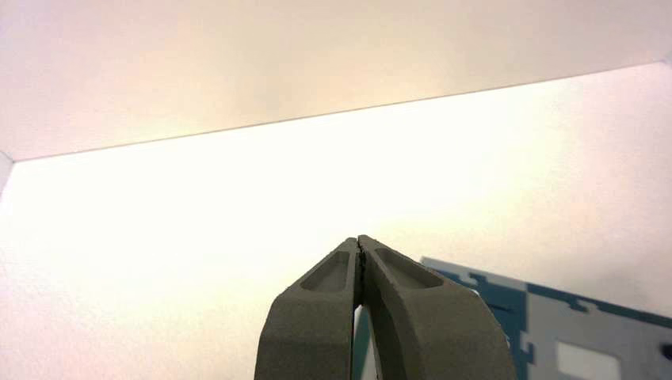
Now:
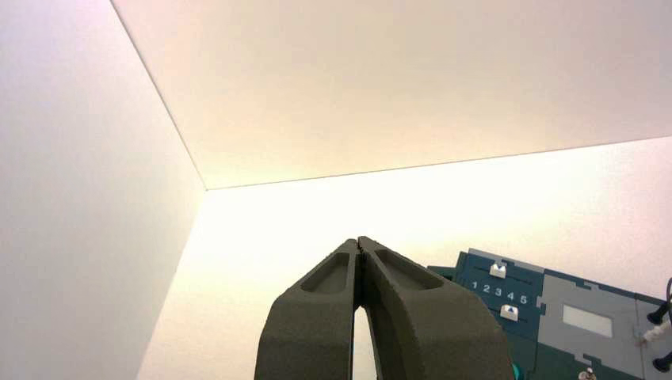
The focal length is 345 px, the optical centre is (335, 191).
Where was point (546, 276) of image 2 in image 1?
[530, 296]
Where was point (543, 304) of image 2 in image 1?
[530, 344]
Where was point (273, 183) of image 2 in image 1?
[134, 147]
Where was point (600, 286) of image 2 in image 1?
[599, 306]
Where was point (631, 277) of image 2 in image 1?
[604, 262]
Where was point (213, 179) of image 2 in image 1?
[28, 146]
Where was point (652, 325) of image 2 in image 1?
[668, 364]
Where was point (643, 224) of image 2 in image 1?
[612, 189]
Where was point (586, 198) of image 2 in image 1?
[550, 156]
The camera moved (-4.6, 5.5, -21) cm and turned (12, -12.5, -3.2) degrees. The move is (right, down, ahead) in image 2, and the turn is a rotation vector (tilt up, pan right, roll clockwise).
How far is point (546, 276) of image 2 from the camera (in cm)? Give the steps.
In image 1: (530, 296)
Lens distortion: small
Corrected for the turn = (530, 296) rotated by (-12, 12.5, 3.2) degrees = (665, 428)
Parallax in y = 428 - 276 = 152 px
Pixels from centre = 428 - 191 = 237 px
Depth = (focal length * move down - pixels from centre * move ahead) / parallax = (345 * 5.5 - 237 * (-21)) / 152 = (1897.5 - (-4977)) / 152 = 6874.5 / 152 = 45.2 cm
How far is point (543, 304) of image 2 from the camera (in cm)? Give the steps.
In image 1: (530, 344)
Lens distortion: small
Corrected for the turn = (530, 344) rotated by (-12, 12.5, 3.2) degrees = (673, 500)
Parallax in y = 500 - 304 = 196 px
Pixels from centre = 500 - 191 = 309 px
Depth = (focal length * move down - pixels from centre * move ahead) / parallax = (345 * 5.5 - 309 * (-21)) / 196 = (1897.5 - (-6489)) / 196 = 8386.5 / 196 = 42.8 cm
